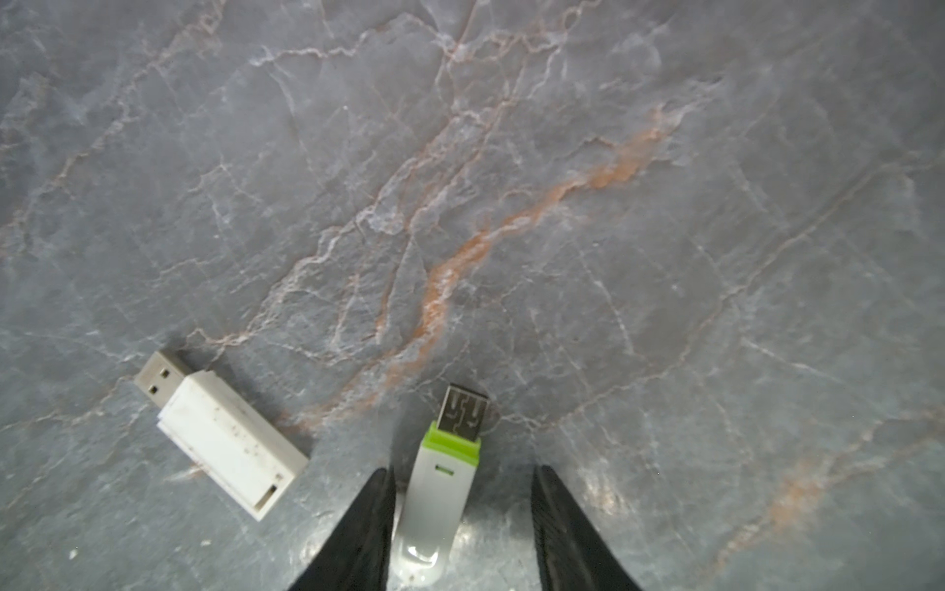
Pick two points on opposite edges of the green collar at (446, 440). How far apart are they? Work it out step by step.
Actual span ≈ 1.5 cm
Endpoints: (427, 433), (479, 453)
Span in the image = √((479 - 427)² + (453 - 433)²) = 56 px
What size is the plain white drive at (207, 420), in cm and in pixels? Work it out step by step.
Actual span ≈ 5.4 cm
Endpoints: (145, 363), (284, 491)
Span in the image = √((284 - 145)² + (491 - 363)²) = 189 px
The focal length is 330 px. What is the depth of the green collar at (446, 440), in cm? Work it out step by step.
Distance from the camera = focal length × actual span / span in the image = 330 × 1.5 / 56 = 8.8 cm
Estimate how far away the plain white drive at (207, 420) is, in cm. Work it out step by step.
Distance from the camera = focal length × actual span / span in the image = 330 × 5.4 / 189 = 9.4 cm
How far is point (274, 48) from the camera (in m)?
0.094
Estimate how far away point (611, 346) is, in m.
0.093
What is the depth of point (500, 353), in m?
0.095
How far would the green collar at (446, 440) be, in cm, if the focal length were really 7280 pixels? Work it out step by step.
Distance from the camera = focal length × actual span / span in the image = 7280 × 1.5 / 56 = 195.0 cm
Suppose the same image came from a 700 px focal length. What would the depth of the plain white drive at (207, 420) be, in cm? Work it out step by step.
Distance from the camera = focal length × actual span / span in the image = 700 × 5.4 / 189 = 20.0 cm
